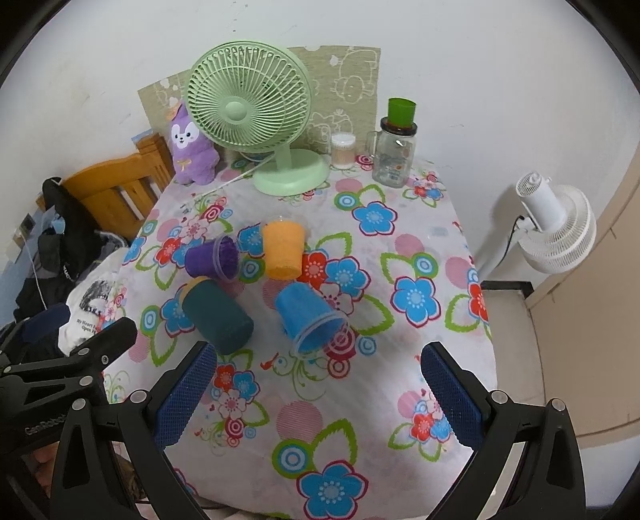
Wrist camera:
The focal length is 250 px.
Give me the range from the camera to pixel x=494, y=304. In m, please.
1.086

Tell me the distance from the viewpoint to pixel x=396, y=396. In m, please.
0.277

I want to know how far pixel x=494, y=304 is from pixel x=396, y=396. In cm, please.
117.8

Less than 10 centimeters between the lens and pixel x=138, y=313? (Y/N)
N.

